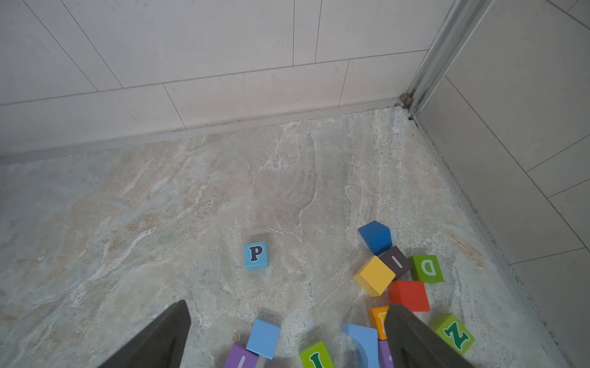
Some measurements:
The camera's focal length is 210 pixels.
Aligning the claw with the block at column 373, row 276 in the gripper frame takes 10 cm to the right and 10 cm down.
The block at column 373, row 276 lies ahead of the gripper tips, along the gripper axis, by 11 cm.
